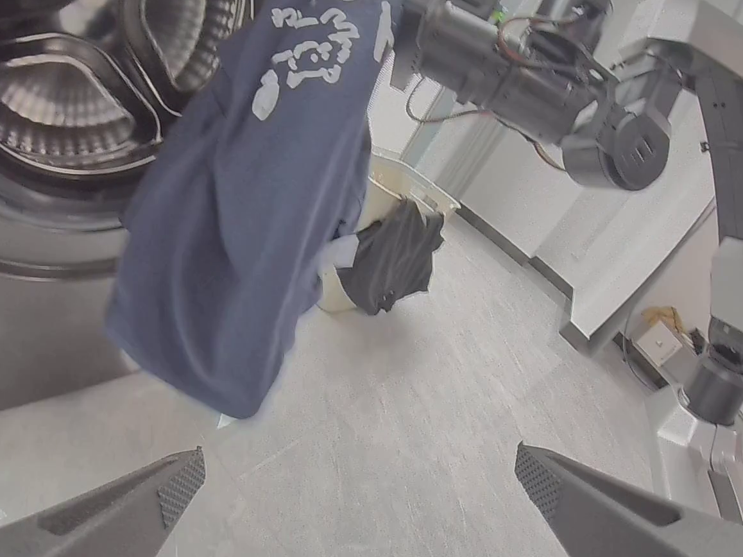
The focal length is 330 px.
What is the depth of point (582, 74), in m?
0.183
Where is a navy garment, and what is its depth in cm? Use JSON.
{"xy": [257, 178], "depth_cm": 18.4}
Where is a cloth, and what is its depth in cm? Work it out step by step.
Location: (389, 267)
Edge pixels: (364, 312), (419, 210)
Size in pixels = sqrt((419 - 364)**2 + (312 - 210)**2) = 116 px
Real size ~ 25.1 cm
Depth = focal length * real size / size in pixels = 330 * 25.1 / 116 = 71.4 cm
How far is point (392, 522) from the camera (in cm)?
48.7
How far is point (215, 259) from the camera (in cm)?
20.8
